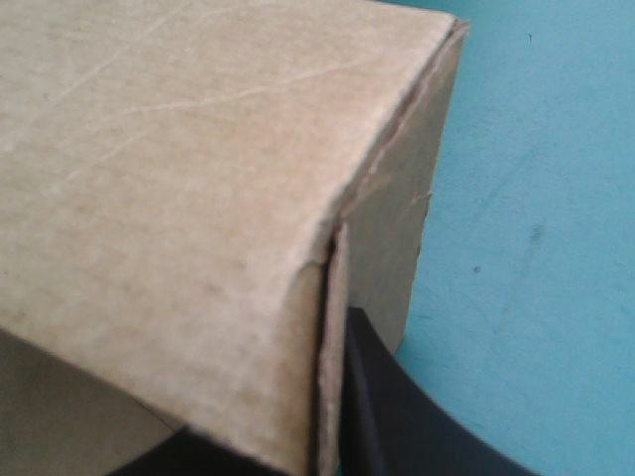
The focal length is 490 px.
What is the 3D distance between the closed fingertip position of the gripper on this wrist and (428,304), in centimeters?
14.6

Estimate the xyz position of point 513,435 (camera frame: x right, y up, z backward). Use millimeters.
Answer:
(88, -99, -221)

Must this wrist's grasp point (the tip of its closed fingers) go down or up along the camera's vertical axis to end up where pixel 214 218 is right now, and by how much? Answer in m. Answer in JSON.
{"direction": "up", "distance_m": 0.031}

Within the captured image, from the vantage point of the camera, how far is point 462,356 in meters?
0.241

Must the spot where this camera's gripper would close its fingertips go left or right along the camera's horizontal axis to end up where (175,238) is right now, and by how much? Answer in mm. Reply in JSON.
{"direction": "left", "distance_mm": 29}

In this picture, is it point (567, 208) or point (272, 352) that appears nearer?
point (272, 352)

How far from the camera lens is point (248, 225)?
0.097m

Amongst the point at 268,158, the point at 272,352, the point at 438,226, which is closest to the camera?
the point at 272,352

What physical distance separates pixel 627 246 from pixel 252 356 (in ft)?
0.778

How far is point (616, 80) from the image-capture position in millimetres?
297

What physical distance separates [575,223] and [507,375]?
89 millimetres

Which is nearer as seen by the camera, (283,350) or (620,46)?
(283,350)

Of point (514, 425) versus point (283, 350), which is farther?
point (514, 425)

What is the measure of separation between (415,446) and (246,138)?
7.2 centimetres

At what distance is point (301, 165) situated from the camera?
0.348 feet

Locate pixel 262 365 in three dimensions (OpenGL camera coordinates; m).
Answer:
(-0.009, -0.025, -0.082)

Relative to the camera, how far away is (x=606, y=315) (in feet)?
0.778

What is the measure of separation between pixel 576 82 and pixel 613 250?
0.365 feet

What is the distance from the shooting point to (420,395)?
82mm

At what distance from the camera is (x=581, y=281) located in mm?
247

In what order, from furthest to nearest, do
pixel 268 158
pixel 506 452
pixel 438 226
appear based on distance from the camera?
pixel 438 226 → pixel 506 452 → pixel 268 158

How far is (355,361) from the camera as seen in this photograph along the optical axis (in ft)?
0.301

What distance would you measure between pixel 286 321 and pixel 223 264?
0.053 feet

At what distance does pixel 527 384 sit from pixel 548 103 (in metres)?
0.167

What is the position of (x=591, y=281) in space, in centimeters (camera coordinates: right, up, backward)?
(13.7, -3.3, -24.6)

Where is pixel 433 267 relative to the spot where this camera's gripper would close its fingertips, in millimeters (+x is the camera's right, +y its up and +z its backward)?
(61, 4, -142)

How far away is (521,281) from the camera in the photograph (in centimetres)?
25.2
